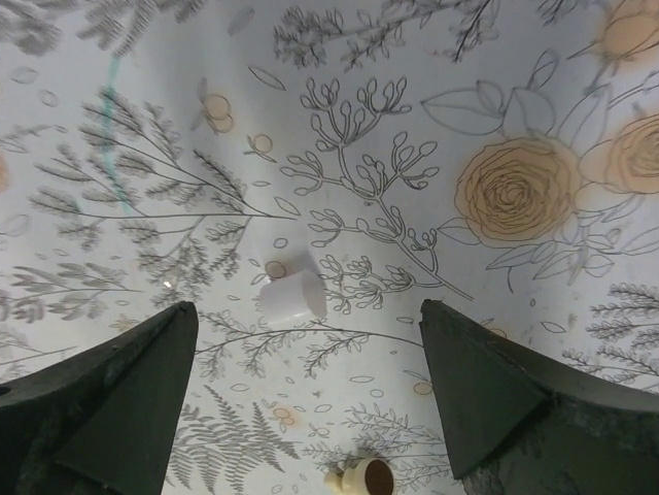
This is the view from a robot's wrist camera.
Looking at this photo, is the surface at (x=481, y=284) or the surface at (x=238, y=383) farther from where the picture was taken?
The surface at (x=238, y=383) is more distant.

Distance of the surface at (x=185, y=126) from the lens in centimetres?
Estimated at 16.2 centimeters.

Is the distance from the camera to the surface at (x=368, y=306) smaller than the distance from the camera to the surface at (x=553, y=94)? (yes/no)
no

